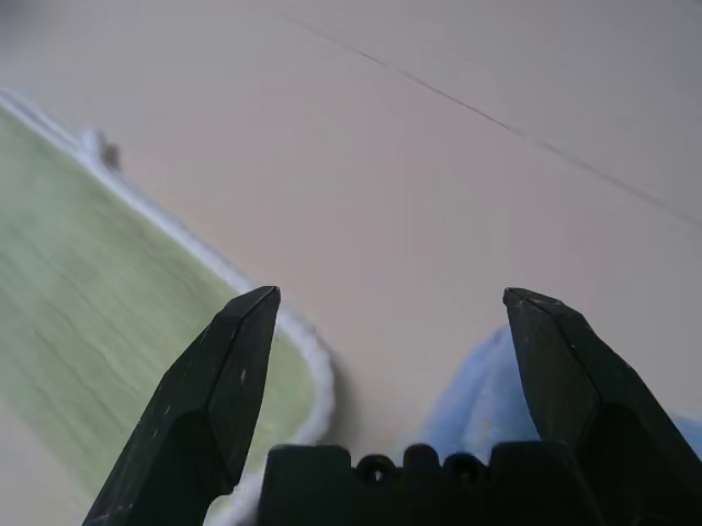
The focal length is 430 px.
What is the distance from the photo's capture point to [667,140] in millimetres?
306

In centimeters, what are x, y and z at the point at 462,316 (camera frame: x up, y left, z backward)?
(-2.6, -5.6, -20.8)

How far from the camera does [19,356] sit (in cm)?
18.8

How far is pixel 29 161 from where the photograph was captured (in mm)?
250

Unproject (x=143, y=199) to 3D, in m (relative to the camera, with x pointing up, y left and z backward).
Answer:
(0.035, 0.112, -0.238)

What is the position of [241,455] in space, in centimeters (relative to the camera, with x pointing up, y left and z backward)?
(-4.0, 2.2, -9.0)

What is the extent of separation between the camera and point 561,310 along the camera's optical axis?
0.097 meters

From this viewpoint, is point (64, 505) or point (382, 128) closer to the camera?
point (64, 505)

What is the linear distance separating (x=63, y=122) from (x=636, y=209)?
36.1cm

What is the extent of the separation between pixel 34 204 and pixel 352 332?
0.614ft

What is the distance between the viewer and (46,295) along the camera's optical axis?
0.670 ft

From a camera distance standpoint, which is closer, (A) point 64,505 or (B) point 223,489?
(B) point 223,489

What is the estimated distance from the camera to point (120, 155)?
0.256 meters

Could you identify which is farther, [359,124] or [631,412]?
[359,124]

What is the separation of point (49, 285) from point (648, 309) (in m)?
0.296

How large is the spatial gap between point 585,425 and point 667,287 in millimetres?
196

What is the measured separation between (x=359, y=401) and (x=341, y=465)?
120 mm

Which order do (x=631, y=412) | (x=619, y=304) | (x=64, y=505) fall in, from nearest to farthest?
1. (x=631, y=412)
2. (x=64, y=505)
3. (x=619, y=304)

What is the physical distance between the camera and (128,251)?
21.8 cm

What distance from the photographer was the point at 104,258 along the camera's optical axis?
8.46 inches

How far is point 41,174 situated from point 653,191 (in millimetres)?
370

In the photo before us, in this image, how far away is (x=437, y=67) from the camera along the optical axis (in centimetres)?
34.9

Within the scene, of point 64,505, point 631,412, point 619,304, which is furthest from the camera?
point 619,304
